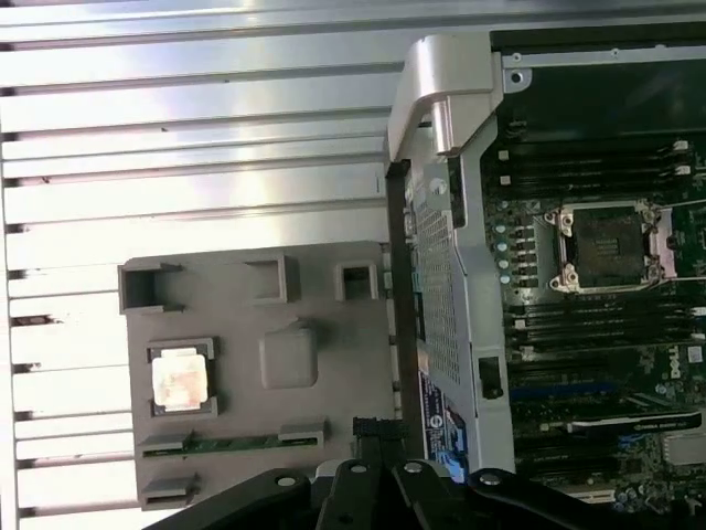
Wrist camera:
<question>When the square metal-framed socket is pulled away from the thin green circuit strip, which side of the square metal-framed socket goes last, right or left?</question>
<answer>Left</answer>
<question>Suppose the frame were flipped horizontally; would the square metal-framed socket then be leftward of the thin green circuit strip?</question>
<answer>Yes</answer>
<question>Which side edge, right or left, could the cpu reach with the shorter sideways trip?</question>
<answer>Left</answer>
